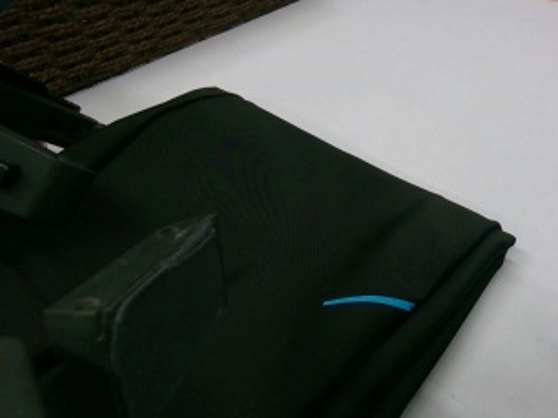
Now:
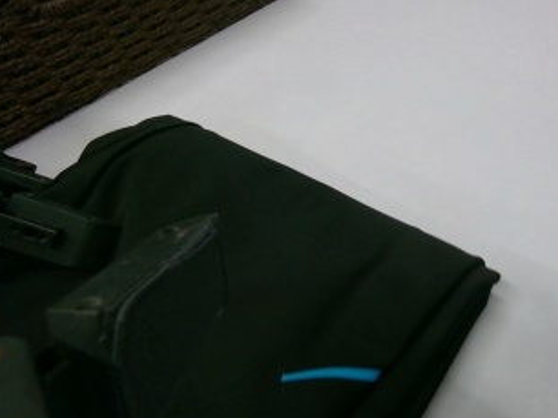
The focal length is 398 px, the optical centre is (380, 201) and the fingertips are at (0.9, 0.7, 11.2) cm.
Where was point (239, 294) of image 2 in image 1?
[278, 238]
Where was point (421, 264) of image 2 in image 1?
[447, 223]
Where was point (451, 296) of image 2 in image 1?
[473, 250]
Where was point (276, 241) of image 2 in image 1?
[310, 198]
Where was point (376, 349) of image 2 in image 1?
[410, 286]
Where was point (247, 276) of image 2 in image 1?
[284, 224]
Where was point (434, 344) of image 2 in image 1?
[459, 288]
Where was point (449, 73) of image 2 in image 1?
[466, 75]
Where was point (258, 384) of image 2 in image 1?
[298, 309]
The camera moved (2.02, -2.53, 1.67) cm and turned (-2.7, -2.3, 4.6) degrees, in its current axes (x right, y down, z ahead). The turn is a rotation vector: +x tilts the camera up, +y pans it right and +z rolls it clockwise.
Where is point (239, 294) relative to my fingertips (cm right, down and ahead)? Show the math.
In image 1: (278, 238)
Lens distortion: small
Without the rotation = (278, 238) rotated by (2.7, 2.3, -4.6) degrees = (298, 226)
Shift in y = 226 - 294 = -68 px
Pixels from centre = 226 - 201 = 25 px
Depth = (focal length * move down - pixels from centre * move ahead) / shift = (398 * (-2.53) - 25 * 1.67) / (-68) = (-1006.94 - 41.75) / (-68) = -1048.69 / (-68) = 15.4 cm
Right of the camera = (x - centre x) * depth / focal length = (239 - 380) * 15.4 / 398 = -5.5 cm
Down from the camera = (y - centre y) * depth / focal length = (294 - 201) * 15.4 / 398 = 3.6 cm
From the fingertips = (right, down, depth) - fingertips = (-5.5, 3.6, 15.4) - (0.9, 0.7, 11.2) = (-6.4, 2.9, 4.2) cm
Would closing now pinch that exact spot? no
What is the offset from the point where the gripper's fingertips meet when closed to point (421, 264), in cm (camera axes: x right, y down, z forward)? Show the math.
In image 1: (447, 223)
Lens distortion: small
Without the rotation = (447, 223) rotated by (2.7, 2.3, -4.6) degrees = (464, 198)
Shift in y = 198 - 264 = -66 px
Pixels from centre = 198 - 201 = -3 px
Depth = (focal length * move down - pixels from centre * move ahead) / shift = (398 * (-2.53) - (-3) * 1.67) / (-66) = (-1006.94 - (-5.01)) / (-66) = -1001.93 / (-66) = 15.2 cm
Right of the camera = (x - centre x) * depth / focal length = (421 - 380) * 15.2 / 398 = 1.6 cm
Down from the camera = (y - centre y) * depth / focal length = (264 - 201) * 15.2 / 398 = 2.4 cm
From the fingertips = (right, down, depth) - fingertips = (1.6, 2.4, 15.2) - (0.9, 0.7, 11.2) = (0.7, 1.7, 4.0) cm
Would closing now pinch that exact spot? no
